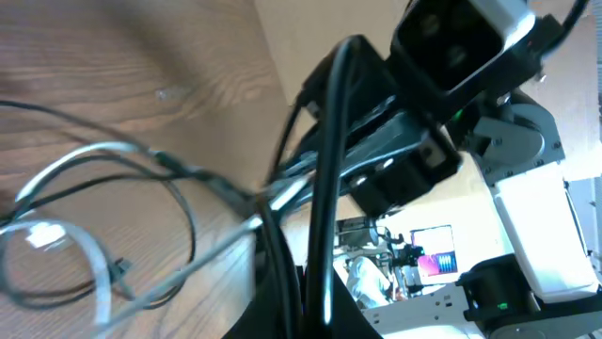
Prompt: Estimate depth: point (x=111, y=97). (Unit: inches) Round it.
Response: 14 in.

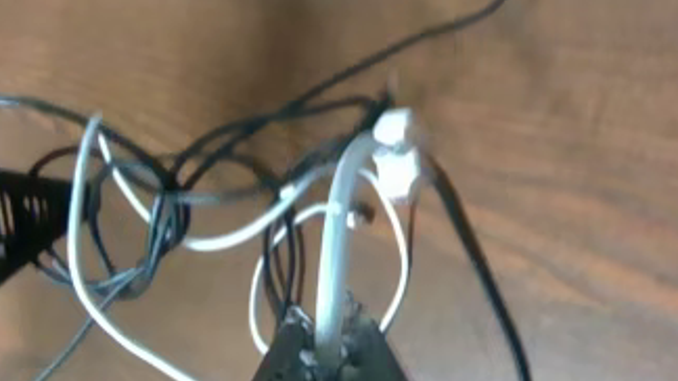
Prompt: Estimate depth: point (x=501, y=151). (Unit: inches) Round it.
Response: 15 in.

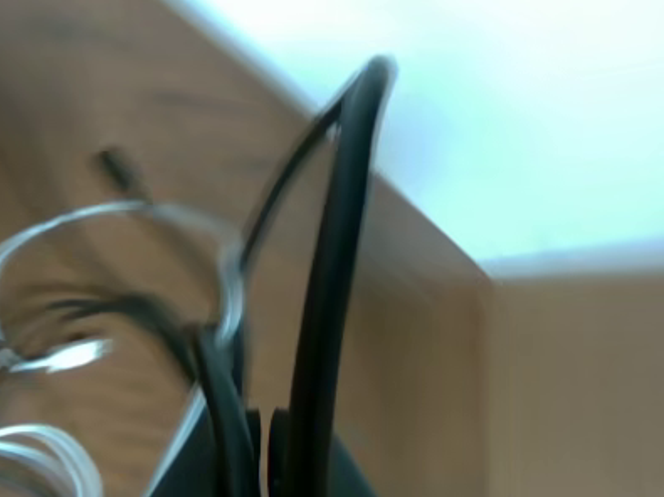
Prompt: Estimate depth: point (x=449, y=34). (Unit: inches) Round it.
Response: 19 in.

